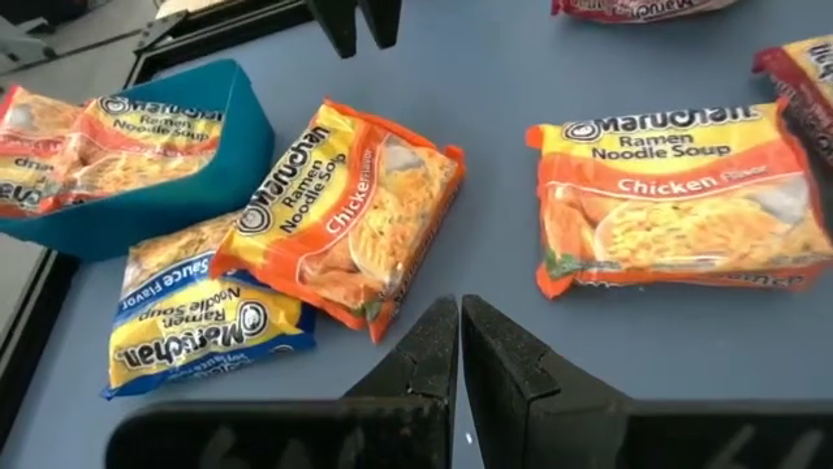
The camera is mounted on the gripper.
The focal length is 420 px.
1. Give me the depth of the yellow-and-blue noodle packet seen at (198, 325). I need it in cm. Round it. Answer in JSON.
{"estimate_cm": 24}
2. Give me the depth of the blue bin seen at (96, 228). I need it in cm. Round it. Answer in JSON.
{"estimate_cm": 30}
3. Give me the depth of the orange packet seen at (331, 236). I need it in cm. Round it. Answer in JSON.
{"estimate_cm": 24}
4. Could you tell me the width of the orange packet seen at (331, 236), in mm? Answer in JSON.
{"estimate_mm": 108}
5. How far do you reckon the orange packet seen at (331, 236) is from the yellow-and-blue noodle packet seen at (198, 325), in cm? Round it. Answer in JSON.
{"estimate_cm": 9}
